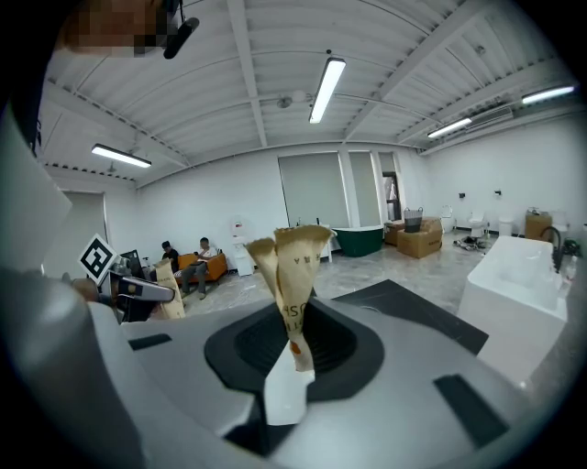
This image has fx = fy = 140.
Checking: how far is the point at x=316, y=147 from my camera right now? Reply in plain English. It's roughly 309 centimeters from the lens.
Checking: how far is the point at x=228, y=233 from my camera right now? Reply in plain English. It's roughly 299 centimeters from the lens.
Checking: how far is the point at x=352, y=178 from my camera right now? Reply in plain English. It's roughly 324 centimeters from the lens.
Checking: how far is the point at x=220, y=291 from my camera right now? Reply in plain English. It's roughly 219 centimeters from the lens.
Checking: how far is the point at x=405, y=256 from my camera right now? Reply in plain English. It's roughly 229 centimeters from the lens.
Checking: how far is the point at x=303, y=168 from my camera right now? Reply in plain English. It's roughly 314 centimeters from the lens.
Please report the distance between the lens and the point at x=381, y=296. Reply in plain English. The camera is 48 centimeters from the point at x=381, y=296.
